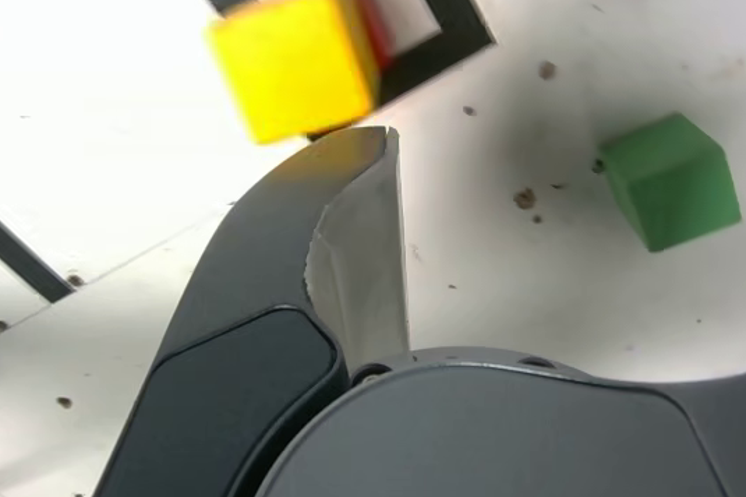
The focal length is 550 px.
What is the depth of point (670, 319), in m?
0.31
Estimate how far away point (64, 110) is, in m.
0.26
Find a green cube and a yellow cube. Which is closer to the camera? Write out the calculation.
Green cube: pixel (671, 182), depth ≈ 22.0 cm
Yellow cube: pixel (294, 60), depth ≈ 16.1 cm
Comparison: 16.1 < 22.0
Closer to the camera: yellow cube
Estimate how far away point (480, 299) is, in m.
0.30
